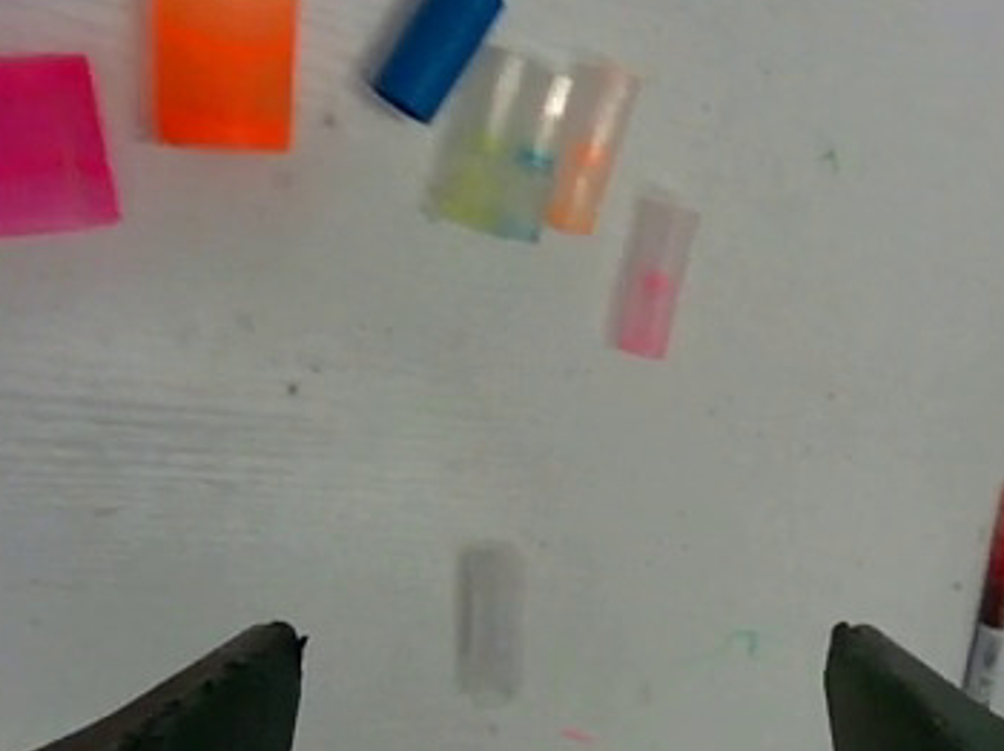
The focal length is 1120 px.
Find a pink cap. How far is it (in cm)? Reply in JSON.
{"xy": [21, 113], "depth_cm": 20.3}
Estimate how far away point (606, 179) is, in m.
0.273
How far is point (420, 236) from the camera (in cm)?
25.2
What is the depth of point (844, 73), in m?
0.304
